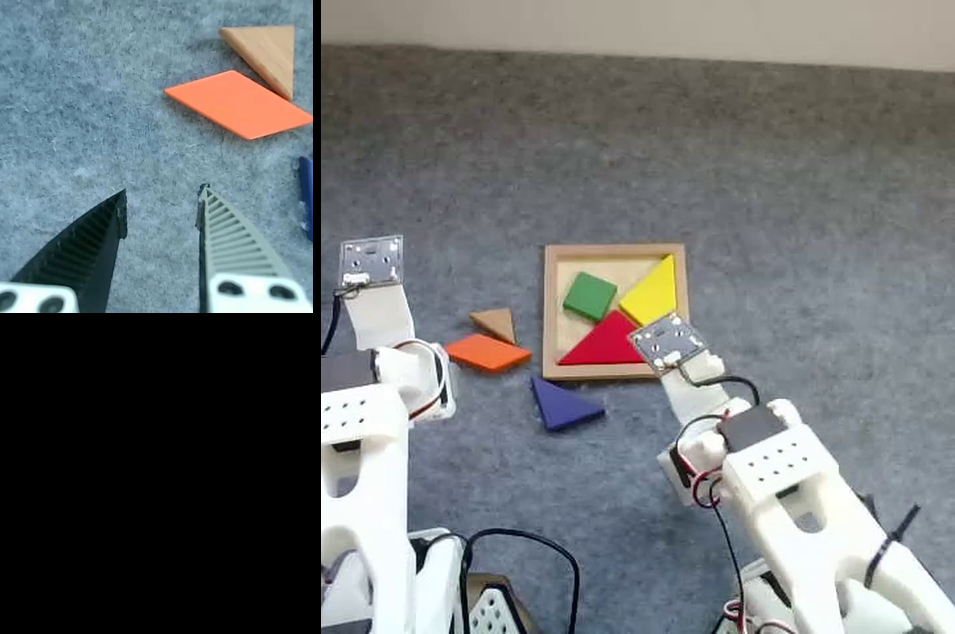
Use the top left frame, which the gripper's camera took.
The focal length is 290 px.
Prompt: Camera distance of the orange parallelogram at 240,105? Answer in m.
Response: The camera is 0.143m from the orange parallelogram at 240,105.

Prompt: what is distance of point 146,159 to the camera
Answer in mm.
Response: I'd say 156mm.

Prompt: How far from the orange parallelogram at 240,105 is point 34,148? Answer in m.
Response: Straight line: 0.107m.

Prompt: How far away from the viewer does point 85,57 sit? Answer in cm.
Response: Close to 14.7cm.

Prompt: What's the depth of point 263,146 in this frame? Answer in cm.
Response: Around 15.6cm.

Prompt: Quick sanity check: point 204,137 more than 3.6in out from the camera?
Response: Yep.

